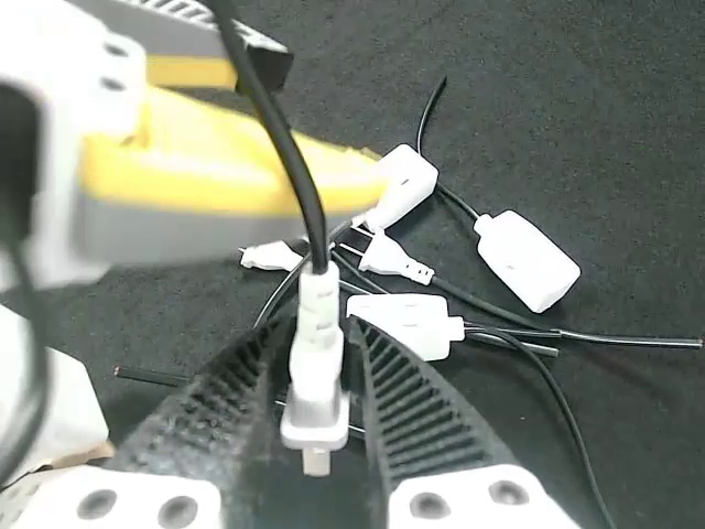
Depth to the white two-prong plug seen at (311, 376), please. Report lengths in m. 0.113 m.
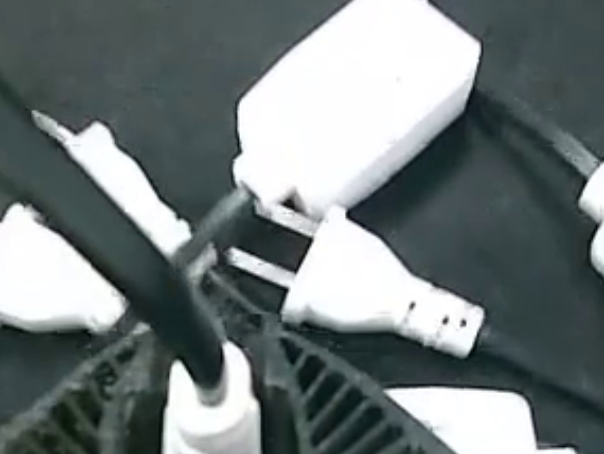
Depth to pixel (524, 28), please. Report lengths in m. 0.230 m.
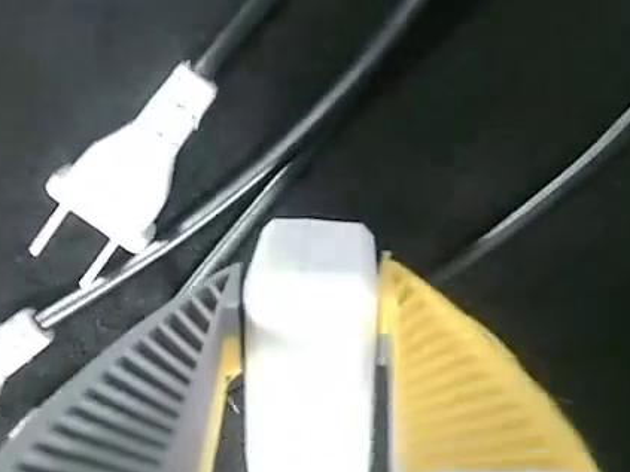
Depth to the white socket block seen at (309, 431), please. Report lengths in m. 0.122 m.
